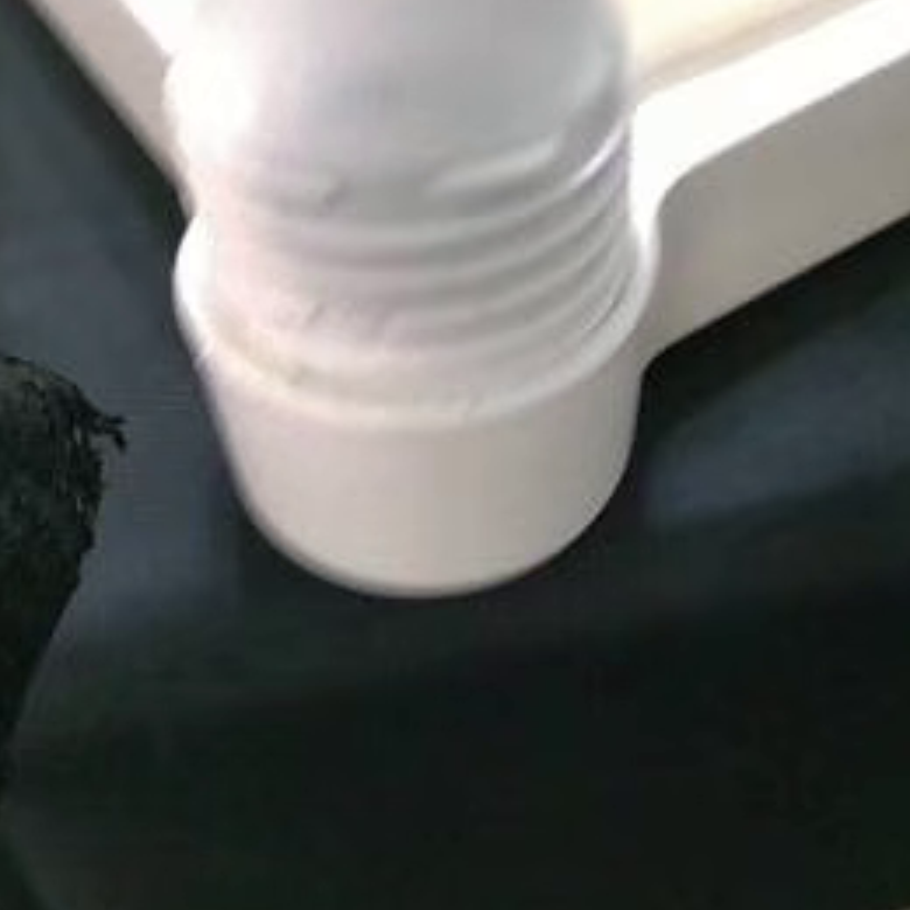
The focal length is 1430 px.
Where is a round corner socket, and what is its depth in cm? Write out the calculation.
Location: (432, 498)
Endpoints: (212, 403), (631, 433)
Apparent size = √((631 − 212)² + (433 − 403)²) = 420 px
Real size ≈ 5.2 cm
Depth = focal length × real size / apparent size = 1430 × 5.2 / 420 = 17.7 cm
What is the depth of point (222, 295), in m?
0.153
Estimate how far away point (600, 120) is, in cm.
13.5
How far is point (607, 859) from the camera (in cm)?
19.8
